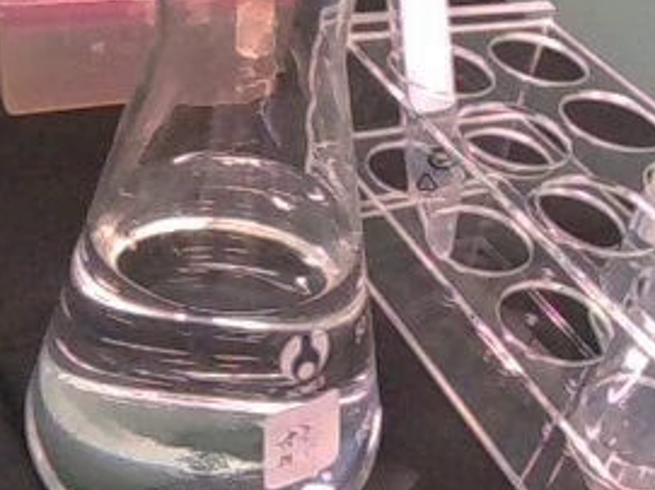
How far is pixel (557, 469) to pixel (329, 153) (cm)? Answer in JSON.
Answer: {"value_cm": 10.8}
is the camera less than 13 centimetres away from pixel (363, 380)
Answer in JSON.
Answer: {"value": false}
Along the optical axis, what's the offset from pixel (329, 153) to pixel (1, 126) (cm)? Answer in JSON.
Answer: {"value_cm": 14.5}
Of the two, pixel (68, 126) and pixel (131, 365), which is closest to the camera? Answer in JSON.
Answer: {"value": "pixel (131, 365)"}
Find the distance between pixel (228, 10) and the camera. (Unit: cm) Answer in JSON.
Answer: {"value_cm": 15.3}
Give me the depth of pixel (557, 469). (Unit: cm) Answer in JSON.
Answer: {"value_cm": 23.7}
